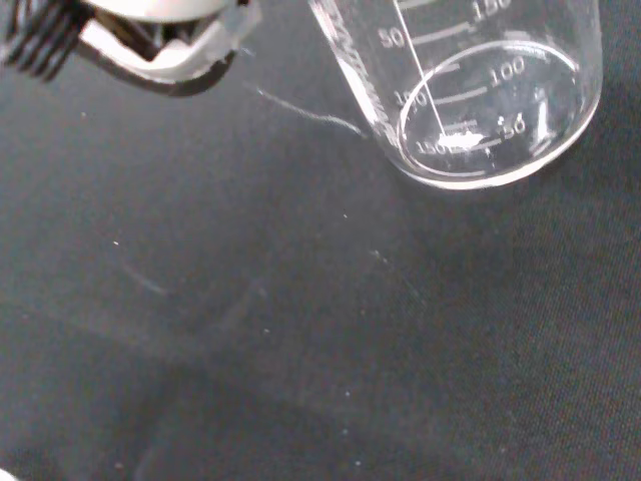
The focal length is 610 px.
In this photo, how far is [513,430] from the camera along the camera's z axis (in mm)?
138

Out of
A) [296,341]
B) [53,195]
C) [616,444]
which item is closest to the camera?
[616,444]

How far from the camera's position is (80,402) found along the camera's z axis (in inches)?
7.72

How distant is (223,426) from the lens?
0.17 m

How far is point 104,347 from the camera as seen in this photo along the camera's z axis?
0.672 feet

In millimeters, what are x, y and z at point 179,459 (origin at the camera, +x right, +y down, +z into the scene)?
(-39, 60, 169)

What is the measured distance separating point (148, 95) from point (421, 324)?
0.599 feet

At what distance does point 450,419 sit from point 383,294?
0.130 ft

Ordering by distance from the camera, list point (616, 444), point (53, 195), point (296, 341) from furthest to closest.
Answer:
point (53, 195)
point (296, 341)
point (616, 444)

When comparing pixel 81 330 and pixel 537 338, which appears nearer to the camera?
pixel 537 338

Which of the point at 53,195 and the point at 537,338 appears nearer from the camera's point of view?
the point at 537,338

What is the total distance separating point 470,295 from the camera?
0.522ft

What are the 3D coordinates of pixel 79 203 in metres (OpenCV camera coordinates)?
(-0.101, -0.016, 0.256)

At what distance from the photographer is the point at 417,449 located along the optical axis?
14.4 cm

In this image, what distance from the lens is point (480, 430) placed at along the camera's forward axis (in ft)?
0.46

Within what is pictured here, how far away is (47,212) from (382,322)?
0.552 feet

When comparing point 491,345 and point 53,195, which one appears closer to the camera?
point 491,345

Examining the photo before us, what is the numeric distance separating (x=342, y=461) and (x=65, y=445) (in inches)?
3.63

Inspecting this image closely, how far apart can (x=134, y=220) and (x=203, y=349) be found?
0.237 ft

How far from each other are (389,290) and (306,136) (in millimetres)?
75

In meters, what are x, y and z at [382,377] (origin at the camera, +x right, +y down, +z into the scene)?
(0.015, 0.035, 0.157)

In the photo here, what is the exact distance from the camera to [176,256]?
0.21 meters

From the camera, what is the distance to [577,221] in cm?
15.8
